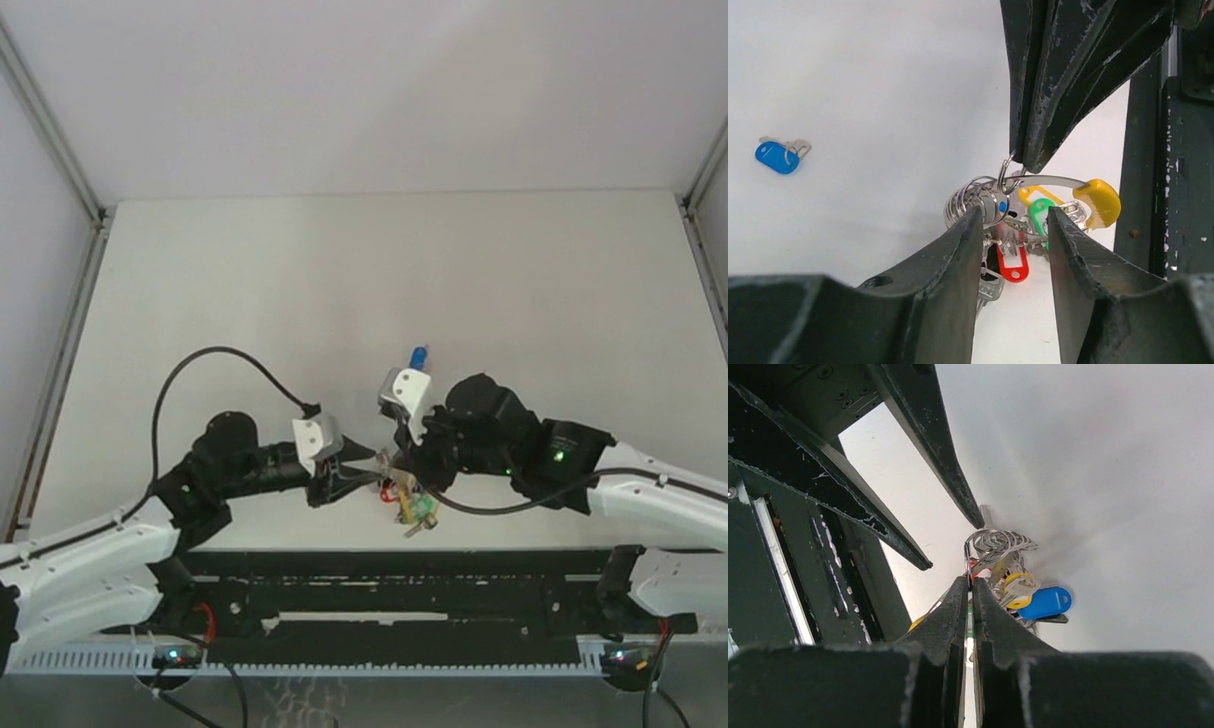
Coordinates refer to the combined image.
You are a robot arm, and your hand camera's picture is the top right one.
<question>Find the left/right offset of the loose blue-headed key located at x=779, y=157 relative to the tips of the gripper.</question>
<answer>Approximately 21.8 cm left.</answer>
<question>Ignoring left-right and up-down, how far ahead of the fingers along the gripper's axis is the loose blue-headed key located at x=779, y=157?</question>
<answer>It's 13.4 cm.</answer>
